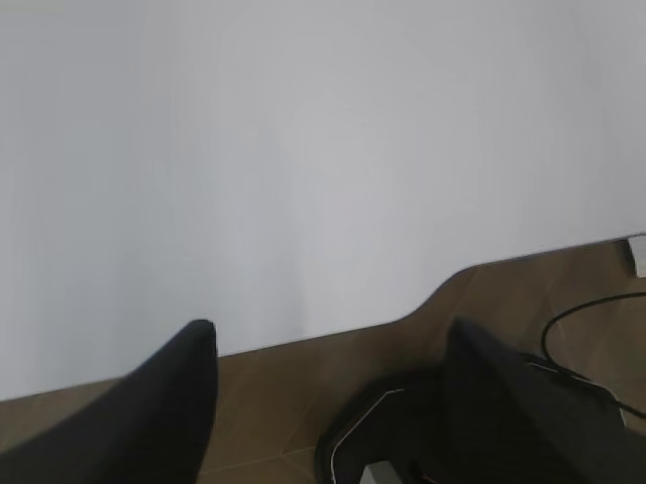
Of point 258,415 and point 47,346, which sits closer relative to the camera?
point 47,346

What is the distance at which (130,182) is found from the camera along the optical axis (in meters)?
0.34

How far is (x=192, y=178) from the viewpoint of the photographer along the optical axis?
337mm

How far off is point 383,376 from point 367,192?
75.4 centimetres

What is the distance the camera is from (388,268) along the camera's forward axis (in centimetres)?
32.8

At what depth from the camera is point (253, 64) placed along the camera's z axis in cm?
35.7

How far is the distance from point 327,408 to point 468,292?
0.39 m

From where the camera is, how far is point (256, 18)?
0.36m

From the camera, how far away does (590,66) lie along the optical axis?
0.36 metres

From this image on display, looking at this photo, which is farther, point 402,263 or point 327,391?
point 327,391

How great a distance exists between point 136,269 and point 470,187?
0.754ft

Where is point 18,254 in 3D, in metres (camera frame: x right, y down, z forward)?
(-0.195, 0.019, 0.322)

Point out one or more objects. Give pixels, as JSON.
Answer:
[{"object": "black cable", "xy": [578, 308]}]

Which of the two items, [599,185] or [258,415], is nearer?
[599,185]

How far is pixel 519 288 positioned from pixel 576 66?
81.1 centimetres

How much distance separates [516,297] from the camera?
3.576 feet

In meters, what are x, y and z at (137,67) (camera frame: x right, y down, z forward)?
(-0.131, -0.112, 0.353)

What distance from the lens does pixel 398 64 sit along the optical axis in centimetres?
36.0
